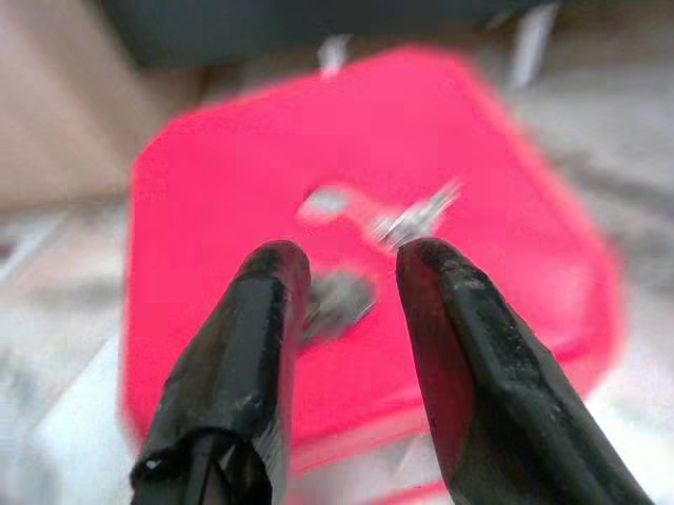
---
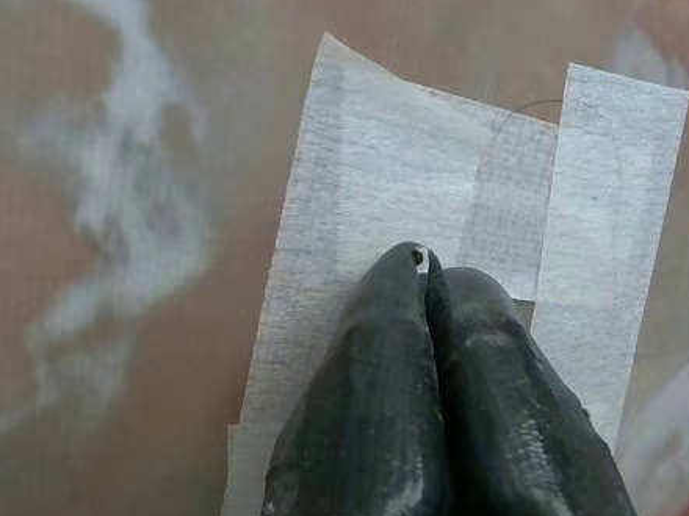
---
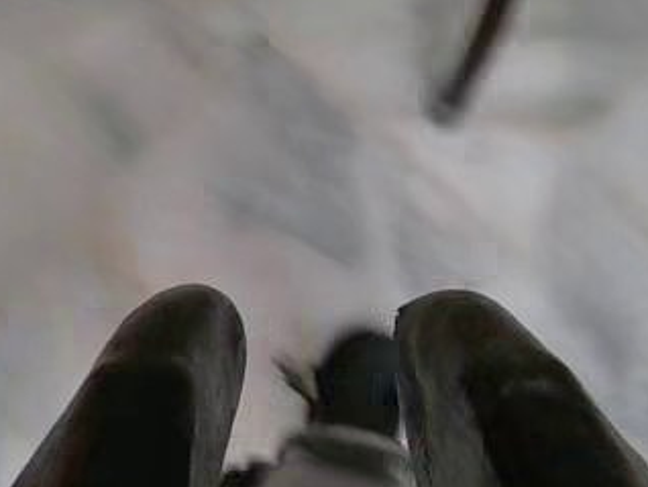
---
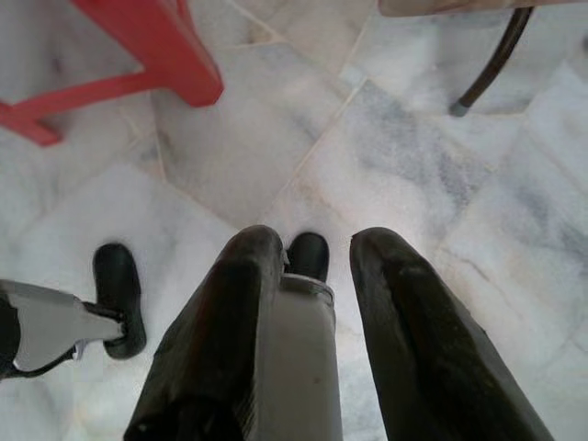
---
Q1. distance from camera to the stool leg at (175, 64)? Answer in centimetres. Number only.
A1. 47.1

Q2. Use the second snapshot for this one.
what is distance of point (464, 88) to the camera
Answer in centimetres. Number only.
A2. 10.2

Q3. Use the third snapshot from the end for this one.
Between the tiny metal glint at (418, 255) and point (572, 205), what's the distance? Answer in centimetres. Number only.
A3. 3.5

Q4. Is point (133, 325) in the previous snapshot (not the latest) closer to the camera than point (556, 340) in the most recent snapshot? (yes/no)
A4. yes

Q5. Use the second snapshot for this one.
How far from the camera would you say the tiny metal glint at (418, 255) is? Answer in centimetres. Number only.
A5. 10.4

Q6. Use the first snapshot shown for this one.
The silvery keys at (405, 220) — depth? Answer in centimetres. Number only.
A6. 22.5

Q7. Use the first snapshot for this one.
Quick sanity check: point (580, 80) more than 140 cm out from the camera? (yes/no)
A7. no

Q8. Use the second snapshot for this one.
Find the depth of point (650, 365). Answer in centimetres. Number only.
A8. 13.5

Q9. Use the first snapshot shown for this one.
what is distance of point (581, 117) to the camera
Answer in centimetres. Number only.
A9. 84.5

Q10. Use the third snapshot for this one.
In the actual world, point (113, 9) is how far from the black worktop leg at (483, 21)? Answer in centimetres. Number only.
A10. 29.6

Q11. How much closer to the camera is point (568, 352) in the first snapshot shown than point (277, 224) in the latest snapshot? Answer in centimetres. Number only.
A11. 45.4

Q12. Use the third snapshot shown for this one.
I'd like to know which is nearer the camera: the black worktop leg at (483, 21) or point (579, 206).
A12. black worktop leg at (483, 21)

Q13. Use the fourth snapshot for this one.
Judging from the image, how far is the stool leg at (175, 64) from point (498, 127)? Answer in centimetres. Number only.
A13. 52.5

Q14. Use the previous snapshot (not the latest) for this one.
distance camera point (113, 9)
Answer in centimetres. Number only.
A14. 64.5

